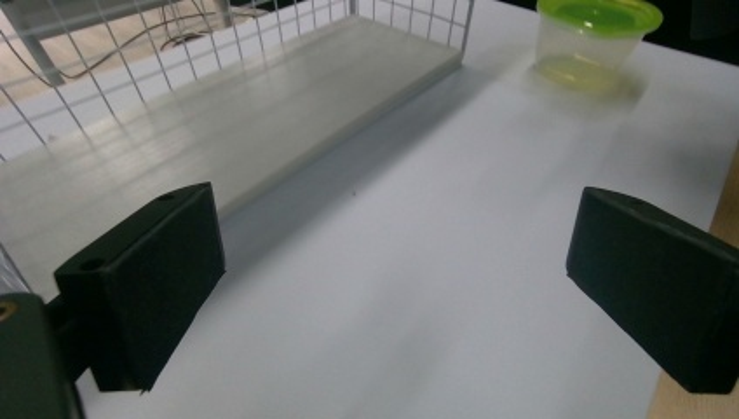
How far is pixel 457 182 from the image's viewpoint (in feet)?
0.901

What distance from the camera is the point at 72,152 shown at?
0.268 metres

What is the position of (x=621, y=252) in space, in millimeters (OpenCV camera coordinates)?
(46, 8, 68)

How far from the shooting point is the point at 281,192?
26.3 cm

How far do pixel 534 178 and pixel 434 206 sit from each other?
0.272 ft

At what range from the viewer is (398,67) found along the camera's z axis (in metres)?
0.359

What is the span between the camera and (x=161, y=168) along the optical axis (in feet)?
0.845

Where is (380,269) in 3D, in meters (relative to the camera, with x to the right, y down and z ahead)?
(0.006, 0.035, 0.222)

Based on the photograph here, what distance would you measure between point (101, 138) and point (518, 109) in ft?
1.122

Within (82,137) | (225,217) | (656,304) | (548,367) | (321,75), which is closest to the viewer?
(656,304)

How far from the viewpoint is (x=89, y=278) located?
0.190 feet

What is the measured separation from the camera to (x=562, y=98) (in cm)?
35.6

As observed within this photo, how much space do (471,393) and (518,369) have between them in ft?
0.091

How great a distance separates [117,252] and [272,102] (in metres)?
0.274

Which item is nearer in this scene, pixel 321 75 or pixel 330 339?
pixel 330 339

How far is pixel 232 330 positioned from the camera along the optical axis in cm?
19.5

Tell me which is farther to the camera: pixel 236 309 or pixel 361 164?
pixel 361 164
